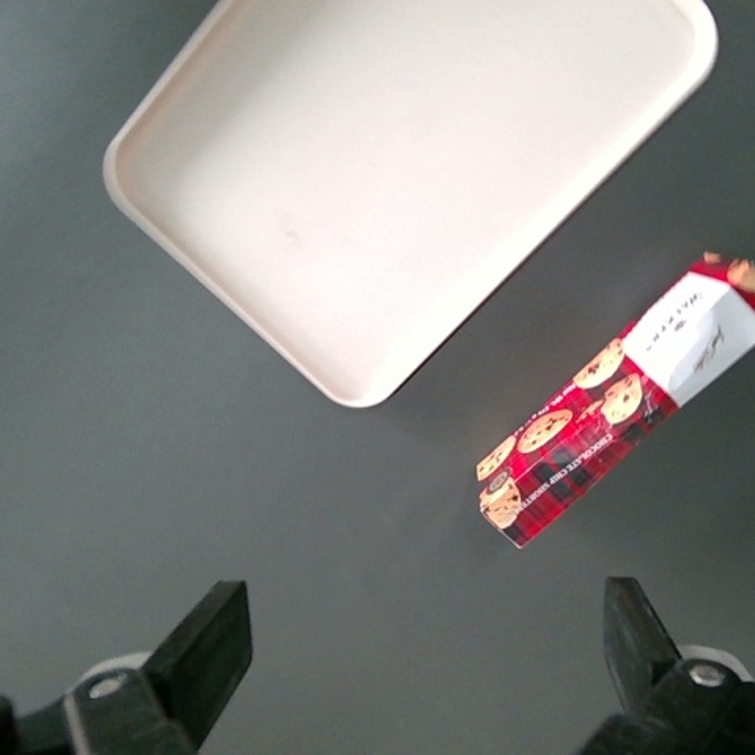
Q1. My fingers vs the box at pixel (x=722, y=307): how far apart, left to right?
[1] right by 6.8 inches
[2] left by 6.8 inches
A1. 1

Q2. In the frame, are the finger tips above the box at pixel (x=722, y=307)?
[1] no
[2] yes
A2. 1

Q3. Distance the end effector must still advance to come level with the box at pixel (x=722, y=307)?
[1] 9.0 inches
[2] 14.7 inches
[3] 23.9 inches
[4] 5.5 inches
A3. 1

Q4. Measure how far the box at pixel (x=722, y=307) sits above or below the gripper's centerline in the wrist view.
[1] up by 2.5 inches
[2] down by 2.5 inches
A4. 1

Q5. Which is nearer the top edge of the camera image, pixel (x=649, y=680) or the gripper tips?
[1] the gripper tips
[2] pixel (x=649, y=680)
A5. 1

